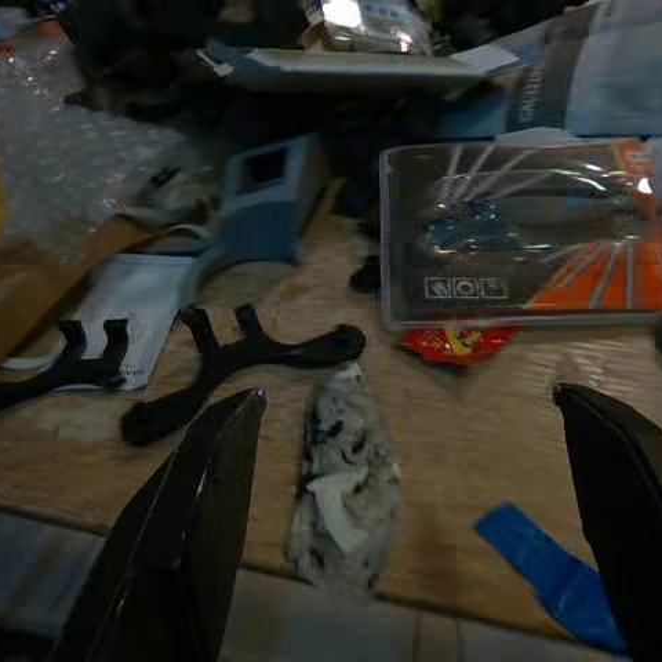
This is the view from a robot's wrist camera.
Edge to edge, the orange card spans twelve centimetres.
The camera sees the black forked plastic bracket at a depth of twenty-one centimetres.
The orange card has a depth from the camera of twenty-four centimetres.
